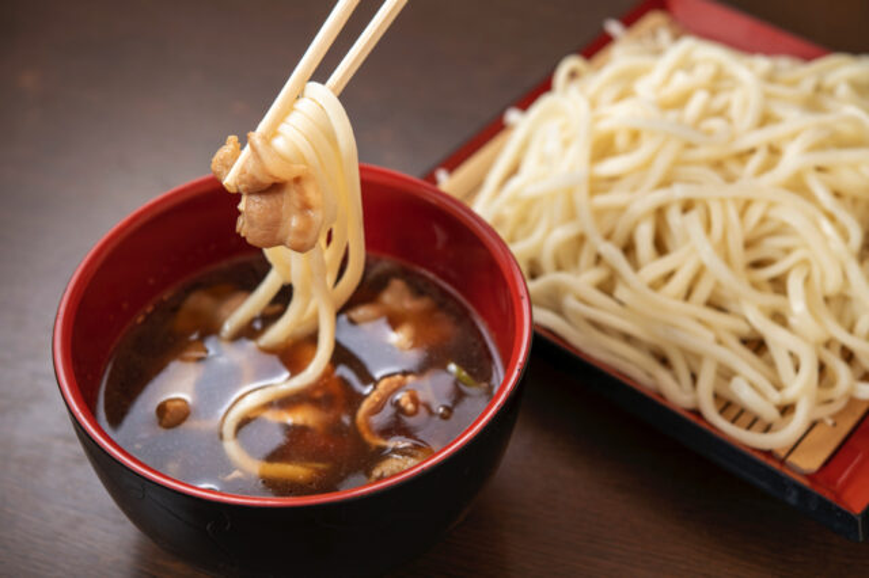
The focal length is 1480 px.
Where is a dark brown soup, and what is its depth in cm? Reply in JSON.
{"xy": [319, 422], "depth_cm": 39.5}
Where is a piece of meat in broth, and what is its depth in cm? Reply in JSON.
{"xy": [272, 196], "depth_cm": 36.8}
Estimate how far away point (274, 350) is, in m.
0.415
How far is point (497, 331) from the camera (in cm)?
41.7
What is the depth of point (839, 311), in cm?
47.2
